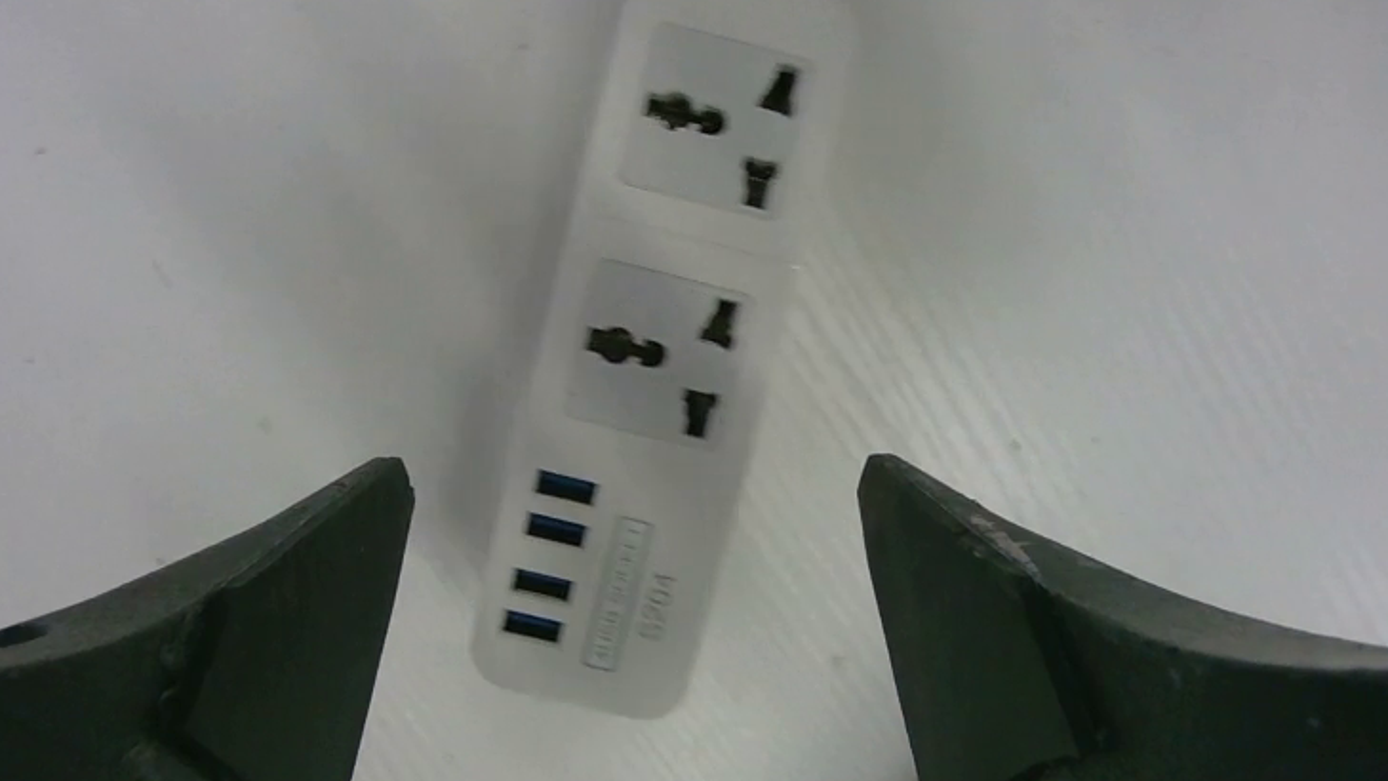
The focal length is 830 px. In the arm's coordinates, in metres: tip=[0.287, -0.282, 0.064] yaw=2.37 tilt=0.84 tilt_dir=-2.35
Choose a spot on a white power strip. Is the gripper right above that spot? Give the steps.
White power strip: pixel (718, 109)
Going straight down, the gripper lands at: (634, 455)
Gap right in the image ≈ 0.018 m
Gap up in the image ≈ 0.070 m
Image right, in the arm's axes = (cos(yaw), sin(yaw)) = (cos(2.37), sin(2.37)) = (-0.717, 0.697)
Image up, in the arm's axes = (-sin(yaw), cos(yaw)) = (-0.697, -0.717)
Move = gap right × image right + gap up × image up = 0.018 × (-0.717, 0.697) + 0.070 × (-0.697, -0.717) = (-0.062, -0.038) m
New position = tip + move = (0.287, -0.282) + (-0.062, -0.038) = (0.225, -0.320) m
Length of the move = √((-0.062)² + (-0.038)²) = 0.073 m
Lined up (within 0.02 m)? 0.073 ≥ 0.02, so no
